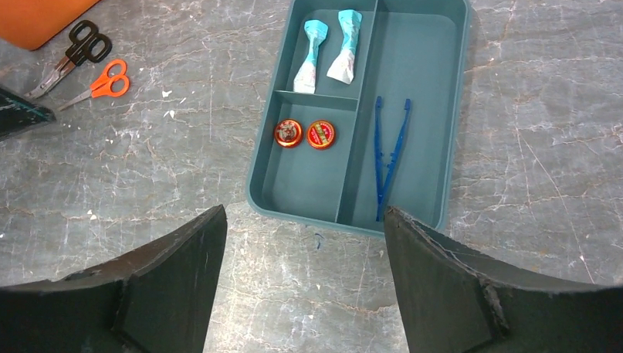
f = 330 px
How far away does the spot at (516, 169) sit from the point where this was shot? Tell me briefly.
Estimated at 26.4 centimetres.
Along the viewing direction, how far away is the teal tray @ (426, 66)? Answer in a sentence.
The camera is 29.6 centimetres from the teal tray @ (426, 66).
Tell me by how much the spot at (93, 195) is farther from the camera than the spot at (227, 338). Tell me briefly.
5.5 centimetres behind.
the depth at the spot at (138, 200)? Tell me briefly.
Approximately 32.2 centimetres.
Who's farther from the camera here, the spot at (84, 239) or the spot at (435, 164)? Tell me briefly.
The spot at (84, 239), by depth.
